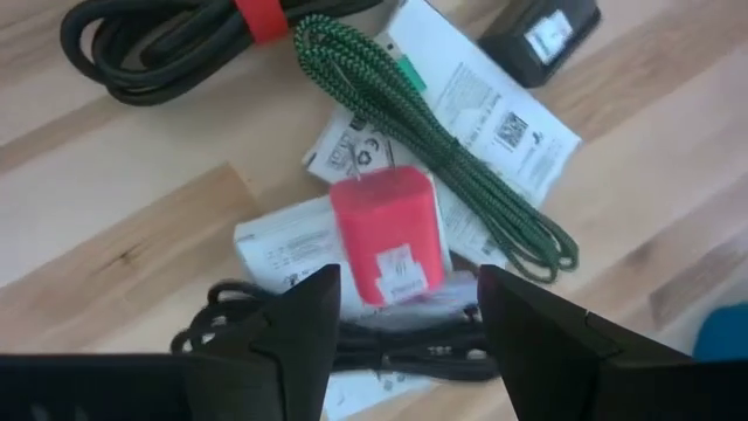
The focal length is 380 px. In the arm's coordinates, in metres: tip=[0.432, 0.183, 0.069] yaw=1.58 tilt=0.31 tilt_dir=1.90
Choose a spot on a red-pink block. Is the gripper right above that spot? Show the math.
Red-pink block: pixel (386, 235)
Going straight down, the gripper lands at: (393, 257)
Offset right in the picture ~ -0.003 m
Offset up in the picture ~ 0.008 m
Picture right, in the arm's axes = (cos(yaw), sin(yaw)) = (cos(1.58), sin(1.58)) = (-0.009, 1.000)
Picture up, in the arm's axes = (-sin(yaw), cos(yaw)) = (-1.000, -0.009)
Move = offset right * picture right + offset up * picture up = -0.003 * (-0.009, 1.000) + 0.008 * (-1.000, -0.009) = (-0.008, -0.003) m
New position = tip + move = (0.432, 0.183) + (-0.008, -0.003) = (0.424, 0.180) m
Length of the move = sqrt((-0.008)**2 + (-0.003)**2) = 0.009 m
Lined up (within 0.02 m)? 0.009 < 0.02, so yes
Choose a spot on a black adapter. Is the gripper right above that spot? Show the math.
Black adapter: pixel (540, 34)
Going straight down, the gripper lands at: (393, 257)
Offset right in the picture ~ 0.075 m
Offset up in the picture ~ 0.077 m
Picture right, in the arm's axes = (cos(yaw), sin(yaw)) = (cos(1.58), sin(1.58)) = (-0.009, 1.000)
Picture up, in the arm's axes = (-sin(yaw), cos(yaw)) = (-1.000, -0.009)
Move = offset right * picture right + offset up * picture up = 0.075 * (-0.009, 1.000) + 0.077 * (-1.000, -0.009) = (-0.078, 0.074) m
New position = tip + move = (0.432, 0.183) + (-0.078, 0.074) = (0.354, 0.257) m
Length of the move = sqrt((-0.078)**2 + 0.074**2) = 0.108 m
Lined up (within 0.02 m)? 0.108 >= 0.02, so no
